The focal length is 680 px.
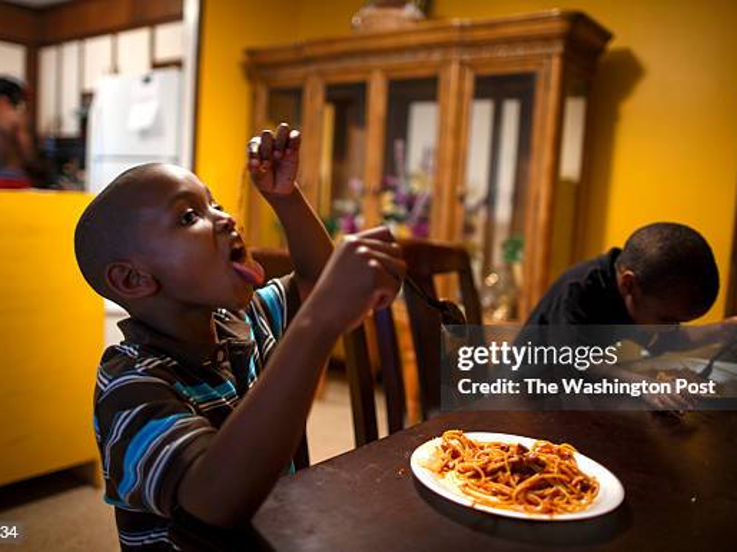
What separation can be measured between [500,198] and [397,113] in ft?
1.98

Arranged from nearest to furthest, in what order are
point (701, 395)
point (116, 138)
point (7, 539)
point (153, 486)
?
point (153, 486), point (701, 395), point (7, 539), point (116, 138)

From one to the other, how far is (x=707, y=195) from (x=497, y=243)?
0.83 metres

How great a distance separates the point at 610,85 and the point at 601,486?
97.9 inches

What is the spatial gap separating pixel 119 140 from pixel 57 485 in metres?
1.98

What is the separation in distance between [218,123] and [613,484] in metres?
3.07

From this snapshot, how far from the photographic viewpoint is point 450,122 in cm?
283

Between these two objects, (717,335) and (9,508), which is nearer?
(717,335)

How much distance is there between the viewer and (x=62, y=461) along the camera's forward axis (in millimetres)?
2001

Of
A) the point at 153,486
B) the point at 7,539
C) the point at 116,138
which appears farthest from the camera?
the point at 116,138

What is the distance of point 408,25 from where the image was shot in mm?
2890

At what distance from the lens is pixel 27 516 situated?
187cm

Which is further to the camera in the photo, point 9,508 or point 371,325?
point 371,325

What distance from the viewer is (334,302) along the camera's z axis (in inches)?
23.2

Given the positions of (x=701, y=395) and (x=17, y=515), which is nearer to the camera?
(x=701, y=395)

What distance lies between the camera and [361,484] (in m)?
0.70

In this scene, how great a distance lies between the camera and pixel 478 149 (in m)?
2.86

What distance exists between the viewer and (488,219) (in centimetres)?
291

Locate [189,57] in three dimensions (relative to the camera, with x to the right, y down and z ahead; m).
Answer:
(-0.88, -1.07, 3.31)

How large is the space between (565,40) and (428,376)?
5.52 ft

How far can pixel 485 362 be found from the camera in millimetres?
1161

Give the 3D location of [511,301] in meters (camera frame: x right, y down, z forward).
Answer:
(0.59, 0.10, 2.80)

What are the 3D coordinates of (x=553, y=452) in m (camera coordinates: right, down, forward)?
(0.21, 0.21, 0.79)
